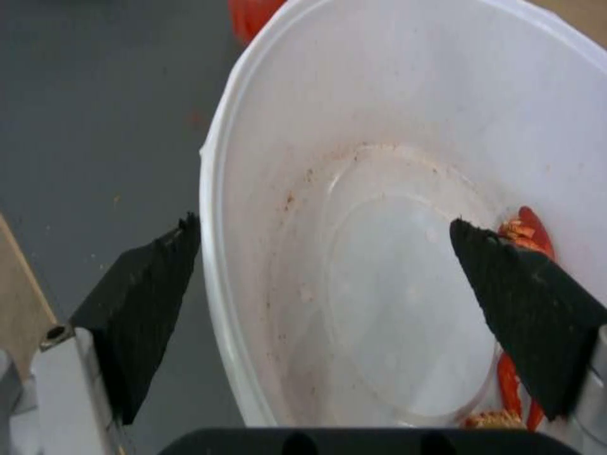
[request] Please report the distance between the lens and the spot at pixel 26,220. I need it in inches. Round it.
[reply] 8in
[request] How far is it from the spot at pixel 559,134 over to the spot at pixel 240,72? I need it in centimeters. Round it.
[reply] 19cm
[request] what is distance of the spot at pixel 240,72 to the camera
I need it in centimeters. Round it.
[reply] 13cm
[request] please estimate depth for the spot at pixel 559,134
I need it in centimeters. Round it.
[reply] 18cm
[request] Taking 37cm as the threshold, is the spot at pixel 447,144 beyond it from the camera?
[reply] no
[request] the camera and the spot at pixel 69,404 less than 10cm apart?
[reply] yes
